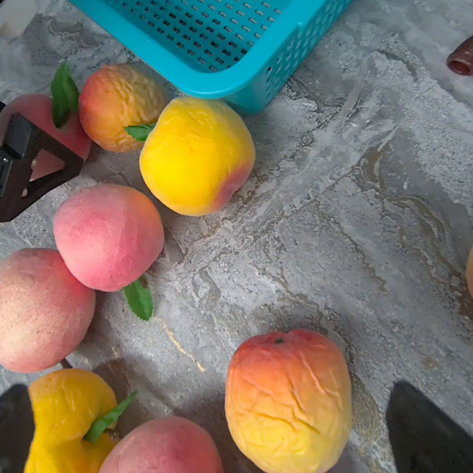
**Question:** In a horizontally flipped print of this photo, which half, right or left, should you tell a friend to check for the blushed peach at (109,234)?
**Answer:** right

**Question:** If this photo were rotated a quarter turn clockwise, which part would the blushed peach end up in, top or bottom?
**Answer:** top

